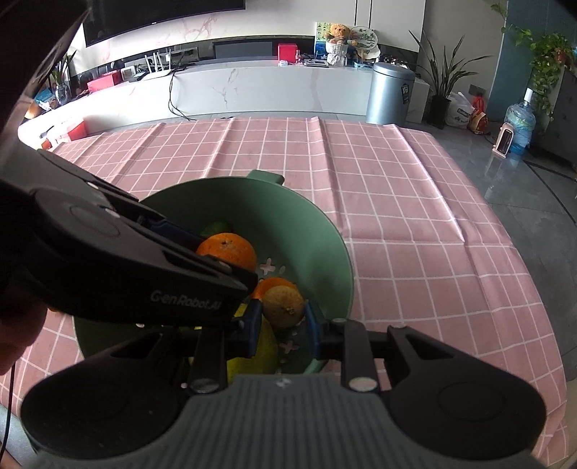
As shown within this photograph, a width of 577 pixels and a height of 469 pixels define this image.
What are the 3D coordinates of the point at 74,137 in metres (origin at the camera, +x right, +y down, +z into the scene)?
(-1.510, -0.757, 1.395)

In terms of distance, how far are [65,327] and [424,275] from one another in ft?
1.270

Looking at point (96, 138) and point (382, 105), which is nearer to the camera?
point (96, 138)

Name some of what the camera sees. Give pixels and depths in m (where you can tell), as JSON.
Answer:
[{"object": "smaller orange", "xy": [271, 283]}, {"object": "large orange", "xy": [227, 251], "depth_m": 0.168}, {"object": "brownish-yellow fruit", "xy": [283, 305], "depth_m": 0.141}, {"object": "pear", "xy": [265, 352], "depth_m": 0.156}]

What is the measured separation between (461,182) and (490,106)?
7.096 feet

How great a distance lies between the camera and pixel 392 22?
4.092 feet

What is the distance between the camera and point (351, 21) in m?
1.287

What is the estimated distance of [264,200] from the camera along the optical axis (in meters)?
0.233

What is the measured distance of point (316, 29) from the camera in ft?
4.391

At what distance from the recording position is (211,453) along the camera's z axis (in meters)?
0.035

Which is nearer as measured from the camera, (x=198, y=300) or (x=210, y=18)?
(x=198, y=300)

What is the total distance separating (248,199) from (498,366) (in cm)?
29.6

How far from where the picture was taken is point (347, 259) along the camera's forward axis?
170 mm

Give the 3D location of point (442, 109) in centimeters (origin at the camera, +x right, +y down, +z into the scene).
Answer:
(111.1, -94.4, 149.6)

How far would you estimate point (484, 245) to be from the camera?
0.287m

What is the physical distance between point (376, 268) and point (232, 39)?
6.159 ft

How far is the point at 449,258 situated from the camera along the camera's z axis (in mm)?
272

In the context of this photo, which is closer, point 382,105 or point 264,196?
point 264,196
